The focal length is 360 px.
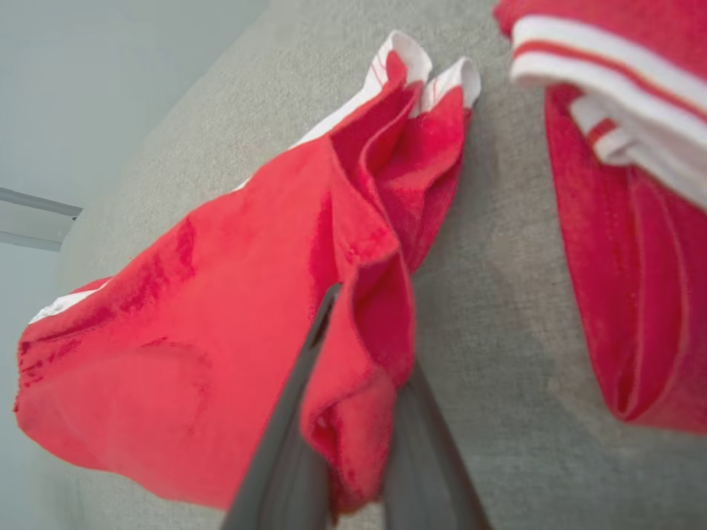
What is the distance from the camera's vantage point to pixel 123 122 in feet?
2.367

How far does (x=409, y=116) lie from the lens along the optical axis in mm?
141

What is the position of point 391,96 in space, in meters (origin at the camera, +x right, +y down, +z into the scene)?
(0.015, -0.065, 0.141)

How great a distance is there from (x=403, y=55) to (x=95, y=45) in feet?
2.125

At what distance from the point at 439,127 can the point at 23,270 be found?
1.153 m

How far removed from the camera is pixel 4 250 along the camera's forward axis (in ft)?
2.857

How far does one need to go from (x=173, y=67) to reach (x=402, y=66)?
0.628 m

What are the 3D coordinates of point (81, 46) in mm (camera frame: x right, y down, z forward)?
(-435, -350, 551)

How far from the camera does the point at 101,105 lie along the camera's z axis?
0.673 m

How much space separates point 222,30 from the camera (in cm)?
56.1

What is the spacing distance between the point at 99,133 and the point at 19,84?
0.159 metres

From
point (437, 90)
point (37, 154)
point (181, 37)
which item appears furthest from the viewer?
point (37, 154)

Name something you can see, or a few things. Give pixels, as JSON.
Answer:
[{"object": "red cloth", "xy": [203, 346]}]

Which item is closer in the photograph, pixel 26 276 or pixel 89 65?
pixel 89 65

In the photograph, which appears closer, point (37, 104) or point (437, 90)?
point (437, 90)

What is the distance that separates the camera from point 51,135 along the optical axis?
0.729 m

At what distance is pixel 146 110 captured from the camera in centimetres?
69.7

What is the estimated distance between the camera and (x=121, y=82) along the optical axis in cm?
62.9
